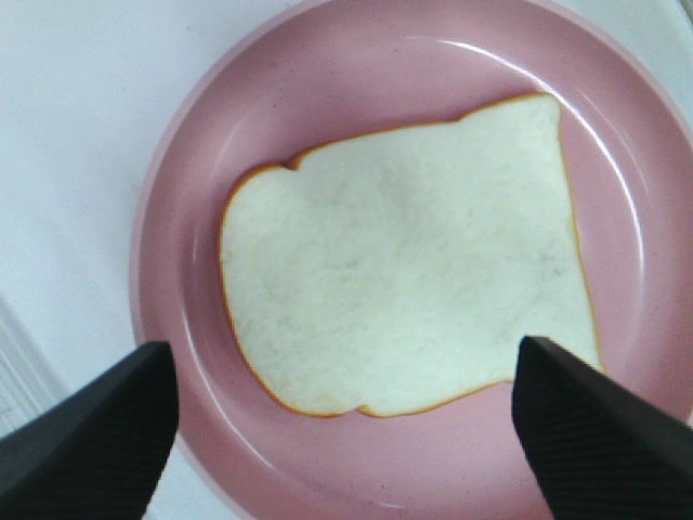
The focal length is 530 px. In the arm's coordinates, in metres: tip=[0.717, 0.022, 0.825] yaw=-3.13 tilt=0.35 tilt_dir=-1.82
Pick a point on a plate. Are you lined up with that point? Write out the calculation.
Plate: pixel (338, 69)
Going straight down, the gripper lands at: (323, 321)
Gap right in the picture ≈ 0.006 m
Gap up in the picture ≈ 0.092 m
Picture right, in the arm's axes = (cos(yaw), sin(yaw)) = (cos(-3.13), sin(-3.13)) = (-1.000, -0.012)
Picture up, in the arm's axes = (-sin(yaw), cos(yaw)) = (0.012, -1.000)
Move = gap right × picture right + gap up × picture up = 0.006 × (-1.000, -0.012) + 0.092 × (0.012, -1.000) = (-0.005, -0.092) m
Target = tip + move = (0.717, 0.022) + (-0.005, -0.092) = (0.712, -0.070) m
Distance to move = √((-0.005)² + (-0.092)²) = 0.092 m
Lined up (within 0.02 m)? 0.092 ≥ 0.02, so no
